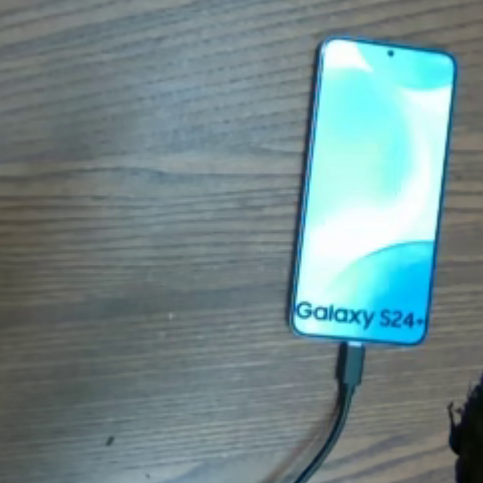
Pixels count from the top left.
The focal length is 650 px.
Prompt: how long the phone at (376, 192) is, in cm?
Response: 15.6 cm

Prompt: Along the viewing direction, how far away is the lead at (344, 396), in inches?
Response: 13.5 in

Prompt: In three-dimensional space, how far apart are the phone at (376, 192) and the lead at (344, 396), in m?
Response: 0.109 m

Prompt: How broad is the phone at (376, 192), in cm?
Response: 7.4 cm

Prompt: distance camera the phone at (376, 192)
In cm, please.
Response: 34.1 cm

